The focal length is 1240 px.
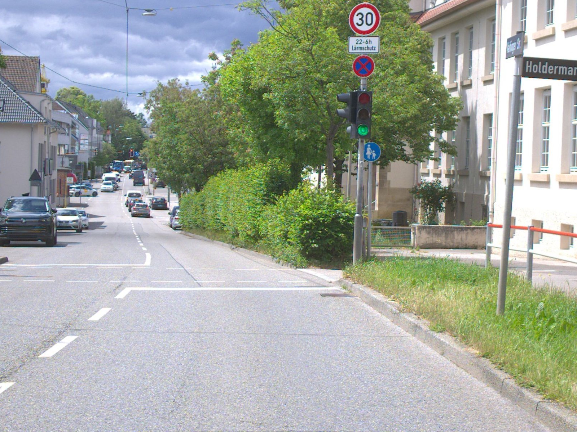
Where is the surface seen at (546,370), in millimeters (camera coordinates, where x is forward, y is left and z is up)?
(9246, -1924, -1148)

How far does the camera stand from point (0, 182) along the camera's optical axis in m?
75.2

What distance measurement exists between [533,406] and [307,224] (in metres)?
17.5

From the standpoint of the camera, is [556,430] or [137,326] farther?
[137,326]

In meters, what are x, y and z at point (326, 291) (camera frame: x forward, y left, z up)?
(19.06, -0.58, -1.15)

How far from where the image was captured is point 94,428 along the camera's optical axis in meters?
7.94

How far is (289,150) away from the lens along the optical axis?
32.4 meters

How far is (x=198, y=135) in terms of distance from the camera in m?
64.2

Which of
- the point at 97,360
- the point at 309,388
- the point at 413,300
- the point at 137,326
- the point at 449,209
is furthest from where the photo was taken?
the point at 449,209

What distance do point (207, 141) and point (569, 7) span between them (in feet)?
109

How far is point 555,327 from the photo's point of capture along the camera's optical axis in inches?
427

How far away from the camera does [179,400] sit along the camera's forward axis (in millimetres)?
9051

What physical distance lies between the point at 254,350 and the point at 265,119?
2224 centimetres

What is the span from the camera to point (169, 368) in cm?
1067

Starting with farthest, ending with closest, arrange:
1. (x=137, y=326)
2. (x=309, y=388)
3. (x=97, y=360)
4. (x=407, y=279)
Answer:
(x=407, y=279) > (x=137, y=326) > (x=97, y=360) > (x=309, y=388)

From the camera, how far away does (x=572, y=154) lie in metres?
33.0

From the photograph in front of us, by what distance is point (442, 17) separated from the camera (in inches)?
2375

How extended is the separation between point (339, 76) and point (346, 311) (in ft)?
39.0

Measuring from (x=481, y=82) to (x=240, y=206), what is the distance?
55.5ft

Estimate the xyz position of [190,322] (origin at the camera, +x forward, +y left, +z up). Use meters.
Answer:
(14.46, 1.15, -1.24)

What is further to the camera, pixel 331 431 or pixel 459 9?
pixel 459 9

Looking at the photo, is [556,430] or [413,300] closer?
[556,430]

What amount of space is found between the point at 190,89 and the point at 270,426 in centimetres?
6814
